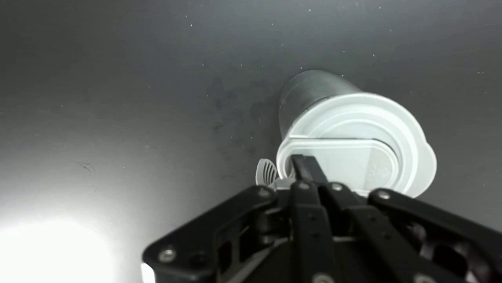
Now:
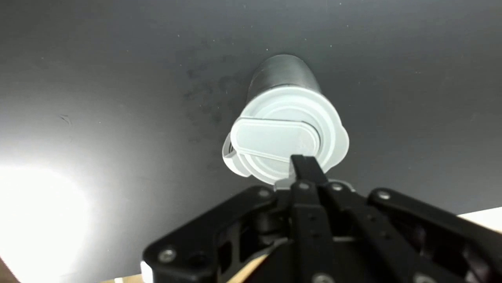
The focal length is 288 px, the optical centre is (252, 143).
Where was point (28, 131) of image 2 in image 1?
[50, 185]
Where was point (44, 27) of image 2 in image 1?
[62, 73]
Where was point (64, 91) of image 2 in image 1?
[86, 138]
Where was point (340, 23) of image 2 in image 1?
[381, 28]
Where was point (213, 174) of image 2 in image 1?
hidden
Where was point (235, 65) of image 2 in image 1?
[267, 89]
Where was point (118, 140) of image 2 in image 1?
[144, 185]
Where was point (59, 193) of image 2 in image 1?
[85, 249]
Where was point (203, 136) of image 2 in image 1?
[237, 171]
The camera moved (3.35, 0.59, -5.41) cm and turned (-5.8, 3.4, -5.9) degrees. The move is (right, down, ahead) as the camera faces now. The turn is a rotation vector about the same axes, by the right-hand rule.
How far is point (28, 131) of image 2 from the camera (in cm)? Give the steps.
In image 1: (50, 185)
Lens distortion: small
Corrected for the turn = (50, 185) rotated by (5.8, -3.4, 5.9) degrees = (23, 134)
Shift in x = 23 - 28 = -5 px, too small to triangulate
Depth ~ 52.1 cm
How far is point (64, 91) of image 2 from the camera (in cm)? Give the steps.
In image 1: (86, 138)
Lens distortion: small
Corrected for the turn = (86, 138) rotated by (5.8, -3.4, 5.9) degrees = (64, 89)
Shift in y = 89 - 91 = -2 px, too small to triangulate
Depth ~ 48.7 cm
